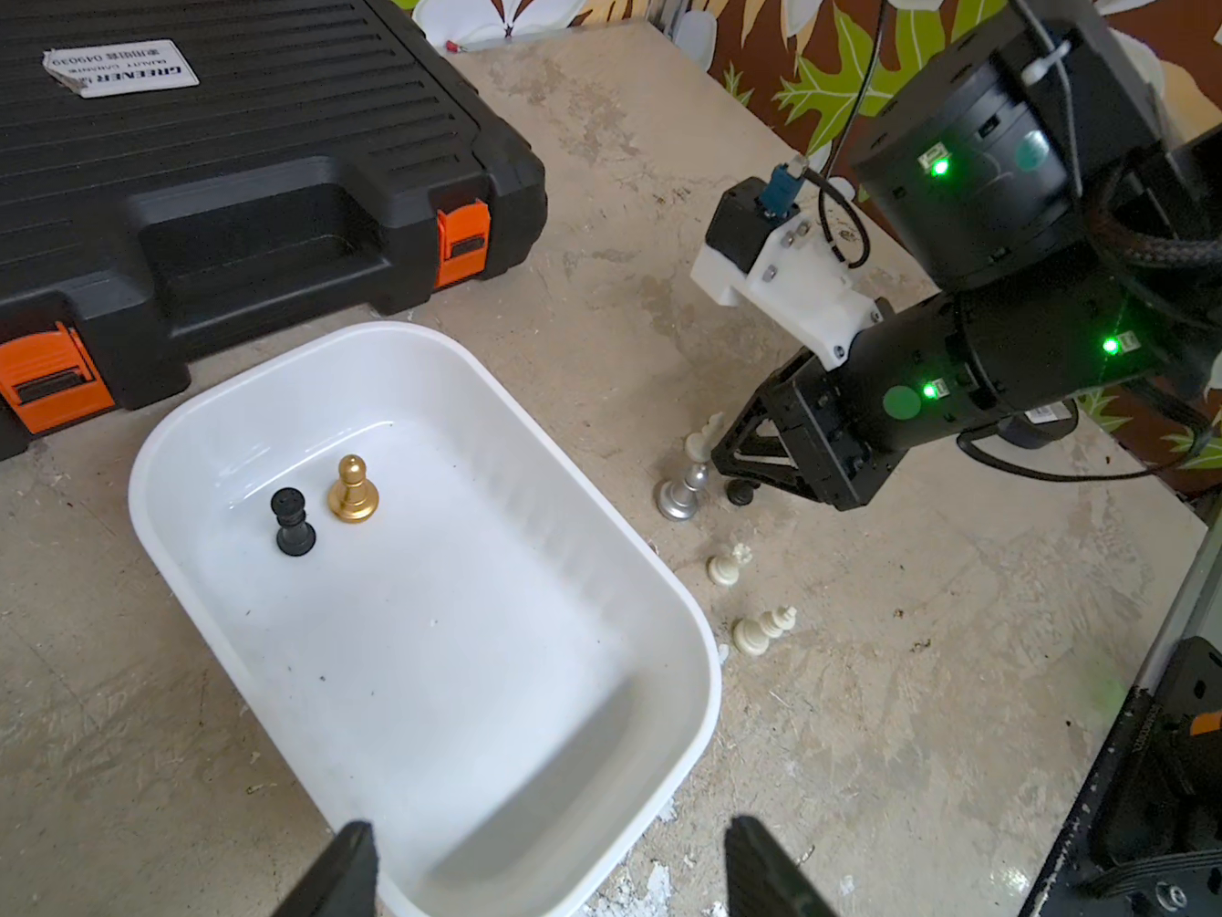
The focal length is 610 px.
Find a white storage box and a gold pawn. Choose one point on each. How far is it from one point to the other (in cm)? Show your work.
White storage box: pixel (471, 666), depth ≈ 30.3 cm
Gold pawn: pixel (349, 495), depth ≈ 31.3 cm
Offset in the image plane ≈ 10.1 cm
Depth offset = 31.3 - 30.3 = 1.0 cm
Straight-line distance = √(offset in the image plane² + depth offset²) = √(10.1² + 1.0²) = 10.1 cm
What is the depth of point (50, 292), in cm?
25.9
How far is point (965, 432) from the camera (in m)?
0.269
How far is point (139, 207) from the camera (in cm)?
29.3
